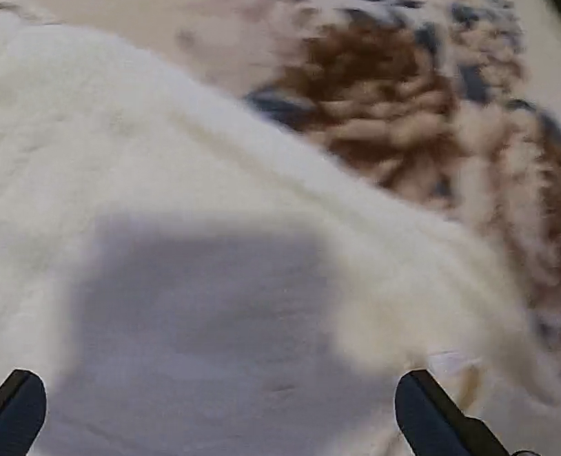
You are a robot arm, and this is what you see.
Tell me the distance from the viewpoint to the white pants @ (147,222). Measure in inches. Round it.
About 8 in.
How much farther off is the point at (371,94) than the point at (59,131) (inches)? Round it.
About 3 in.
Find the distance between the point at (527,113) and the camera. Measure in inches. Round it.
About 14 in.
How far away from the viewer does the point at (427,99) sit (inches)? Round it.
About 12 in.
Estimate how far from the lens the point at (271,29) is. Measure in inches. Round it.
About 10 in.
